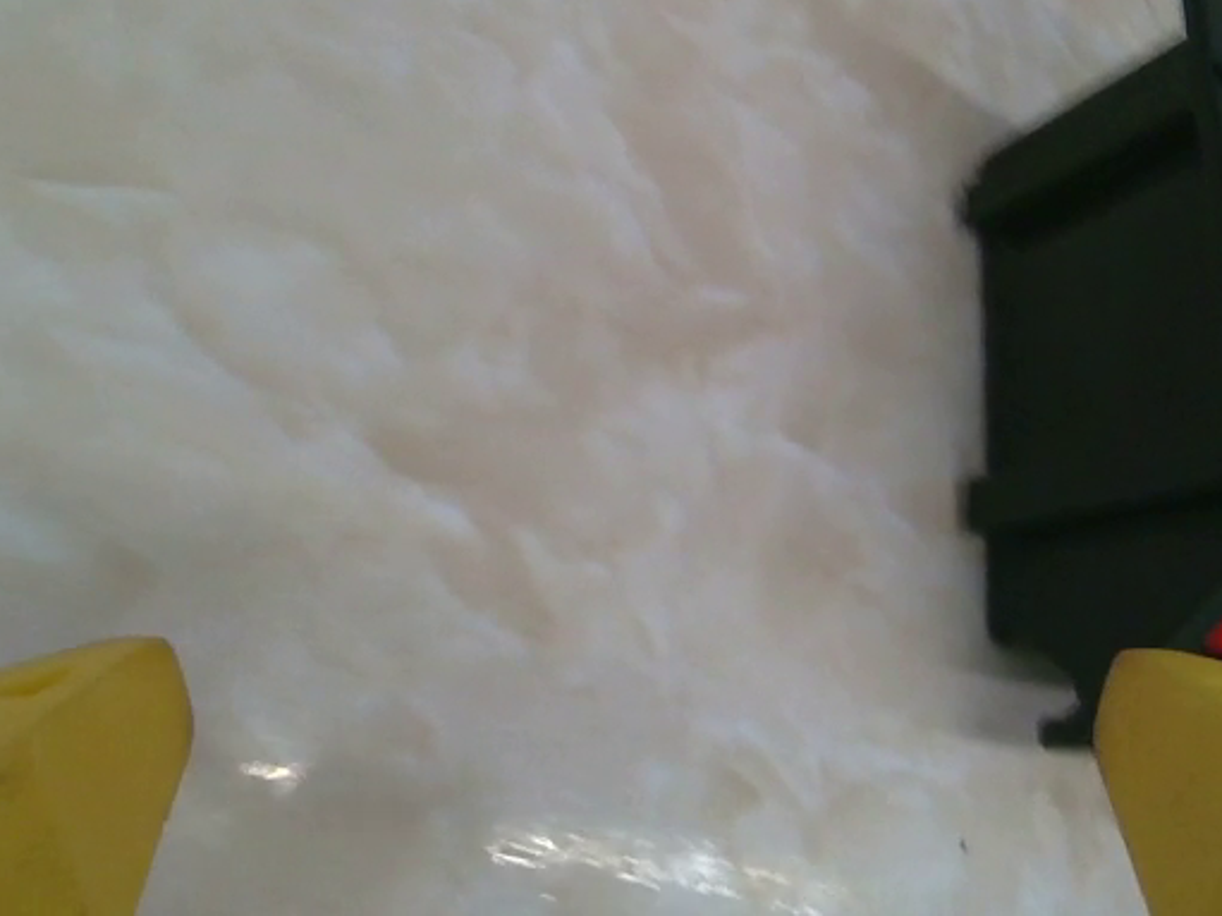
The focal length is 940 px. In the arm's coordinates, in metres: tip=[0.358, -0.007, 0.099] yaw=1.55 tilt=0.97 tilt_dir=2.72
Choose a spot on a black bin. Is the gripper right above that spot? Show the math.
Black bin: pixel (1132, 508)
Spot straight below the gripper: (395, 715)
Gap right in the image: about 0.137 m
Gap up in the image: about 0.042 m
Image right, in the arm's axes = (cos(yaw), sin(yaw)) = (cos(1.55), sin(1.55)) = (0.021, 1.000)
Image up, in the arm's axes = (-sin(yaw), cos(yaw)) = (-1.000, 0.021)
Move = gap right * image right + gap up * image up = 0.137 * (0.021, 1.000) + 0.042 * (-1.000, 0.021) = (-0.039, 0.138) m
New position = tip + move = (0.358, -0.007) + (-0.039, 0.138) = (0.319, 0.131) m
Length of the move = sqrt((-0.039)^2 + 0.138^2) = 0.143 m
Lined up (within 0.02 m)? 0.143 >= 0.02, so no
